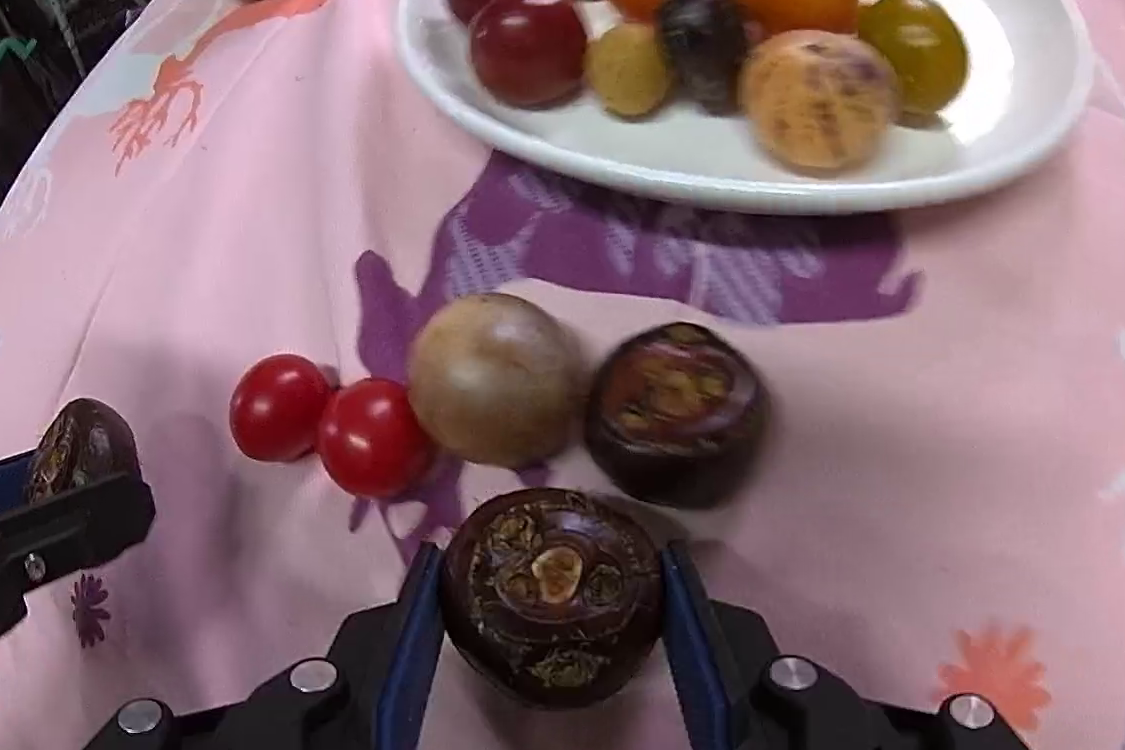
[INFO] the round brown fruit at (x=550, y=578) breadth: 4.2 centimeters
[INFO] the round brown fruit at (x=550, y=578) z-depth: 10.6 centimeters
